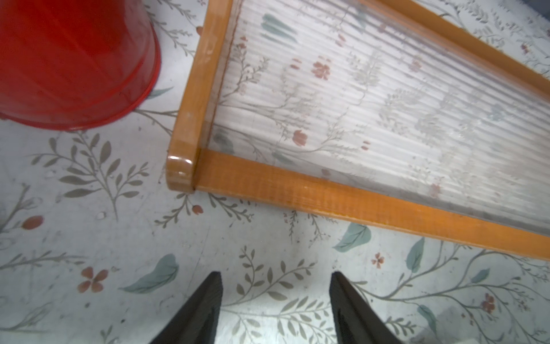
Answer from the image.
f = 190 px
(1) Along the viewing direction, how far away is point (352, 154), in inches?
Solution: 6.0
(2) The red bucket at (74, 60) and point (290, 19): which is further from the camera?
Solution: point (290, 19)
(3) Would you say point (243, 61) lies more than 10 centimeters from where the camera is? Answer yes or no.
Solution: yes
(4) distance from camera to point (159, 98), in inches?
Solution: 4.7
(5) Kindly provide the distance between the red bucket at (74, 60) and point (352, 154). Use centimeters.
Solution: 16.2
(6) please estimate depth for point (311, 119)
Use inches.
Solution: 5.8
